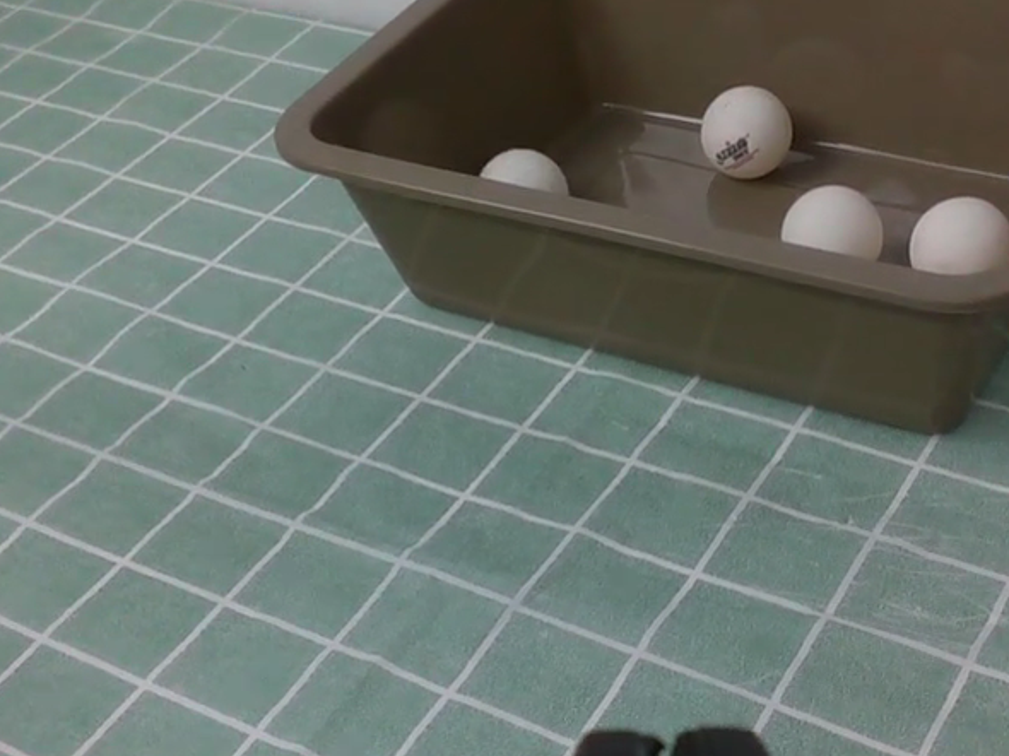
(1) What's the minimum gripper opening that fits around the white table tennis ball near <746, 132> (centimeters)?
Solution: 4 cm
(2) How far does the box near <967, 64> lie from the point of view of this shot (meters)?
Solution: 0.66 m
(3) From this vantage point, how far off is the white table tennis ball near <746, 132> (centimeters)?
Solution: 68 cm
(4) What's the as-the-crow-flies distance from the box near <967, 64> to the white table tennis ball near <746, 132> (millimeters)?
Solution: 98 mm
